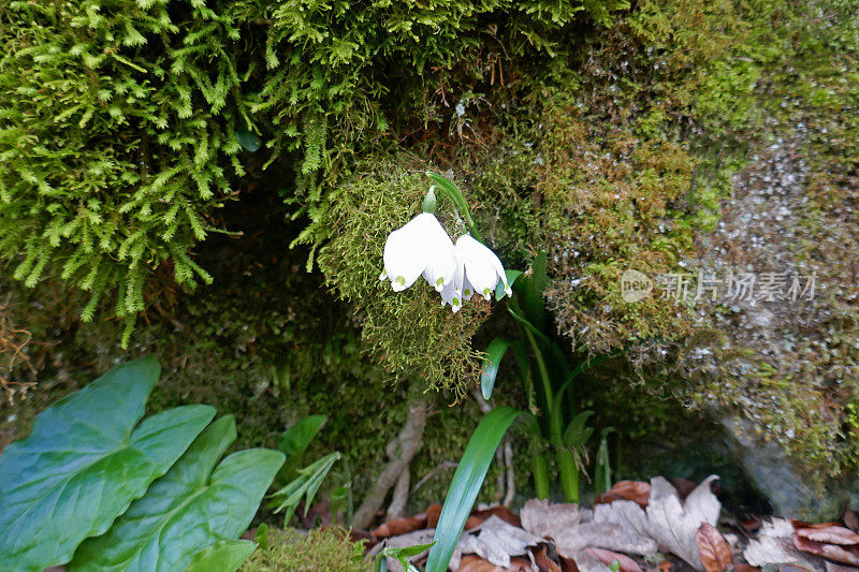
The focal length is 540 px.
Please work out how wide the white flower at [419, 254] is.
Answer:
About 21 millimeters
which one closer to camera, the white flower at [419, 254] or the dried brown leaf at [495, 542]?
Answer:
The white flower
